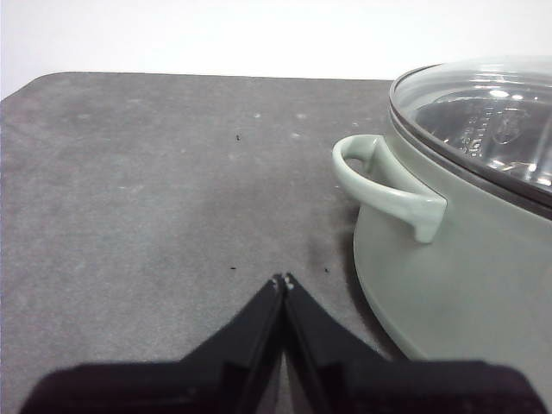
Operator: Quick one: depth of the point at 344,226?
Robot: ~35.8 cm
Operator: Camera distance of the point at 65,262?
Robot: ~30.0 cm
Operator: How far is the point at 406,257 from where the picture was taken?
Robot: ~20.9 cm
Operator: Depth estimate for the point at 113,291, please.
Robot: ~28.0 cm
